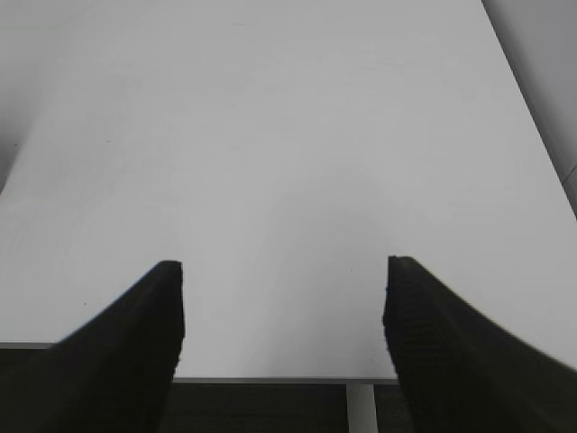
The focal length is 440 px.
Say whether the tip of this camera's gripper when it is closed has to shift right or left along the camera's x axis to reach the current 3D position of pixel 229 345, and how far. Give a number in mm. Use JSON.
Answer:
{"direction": "left", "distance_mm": 46}

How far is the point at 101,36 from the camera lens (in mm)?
563

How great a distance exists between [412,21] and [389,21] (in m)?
0.031

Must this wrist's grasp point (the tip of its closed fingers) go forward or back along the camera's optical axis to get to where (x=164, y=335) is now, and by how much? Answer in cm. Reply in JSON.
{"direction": "back", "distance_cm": 1.8}

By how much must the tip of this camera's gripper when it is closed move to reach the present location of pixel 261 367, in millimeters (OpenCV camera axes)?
(-21, 101, 215)

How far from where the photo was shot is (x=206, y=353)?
34.2 centimetres

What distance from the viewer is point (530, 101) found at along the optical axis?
545mm

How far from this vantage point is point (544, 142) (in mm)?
517

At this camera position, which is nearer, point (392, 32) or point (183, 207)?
point (183, 207)

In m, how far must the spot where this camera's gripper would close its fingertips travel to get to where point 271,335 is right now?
0.244

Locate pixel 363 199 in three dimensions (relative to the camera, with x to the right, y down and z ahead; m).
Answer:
(0.071, 0.000, 0.427)

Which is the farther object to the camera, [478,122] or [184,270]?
[478,122]

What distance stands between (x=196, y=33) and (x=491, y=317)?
0.468m

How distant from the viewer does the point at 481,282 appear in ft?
1.245

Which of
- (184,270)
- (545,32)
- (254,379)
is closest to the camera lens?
(254,379)

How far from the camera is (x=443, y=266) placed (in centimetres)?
38.7

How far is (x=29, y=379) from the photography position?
0.225 feet

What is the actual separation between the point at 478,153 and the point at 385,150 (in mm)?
96

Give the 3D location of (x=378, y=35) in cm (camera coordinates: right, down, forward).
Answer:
(11.3, -21.2, 57.4)

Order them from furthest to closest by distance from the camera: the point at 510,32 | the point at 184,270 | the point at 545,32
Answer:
the point at 510,32, the point at 545,32, the point at 184,270

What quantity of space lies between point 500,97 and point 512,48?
0.127 meters

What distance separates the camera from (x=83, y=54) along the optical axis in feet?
1.782

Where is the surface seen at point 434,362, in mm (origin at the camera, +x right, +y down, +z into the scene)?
(29, 32, 89)

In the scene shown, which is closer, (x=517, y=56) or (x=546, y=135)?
(x=546, y=135)

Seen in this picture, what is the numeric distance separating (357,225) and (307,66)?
0.230 meters

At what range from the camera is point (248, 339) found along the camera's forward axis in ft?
1.143

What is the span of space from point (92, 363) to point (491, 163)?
1.490ft
